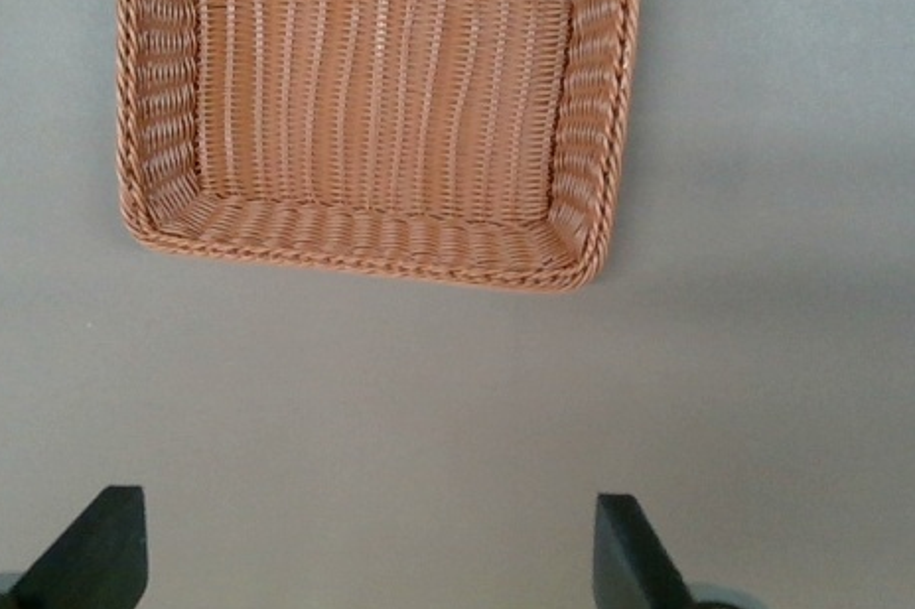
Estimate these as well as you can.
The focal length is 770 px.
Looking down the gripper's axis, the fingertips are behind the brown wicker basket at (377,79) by 0.42 metres.
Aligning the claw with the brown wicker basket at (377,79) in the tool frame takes 0.02 metres left and 0.15 metres up.
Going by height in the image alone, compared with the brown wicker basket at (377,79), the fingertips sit lower.
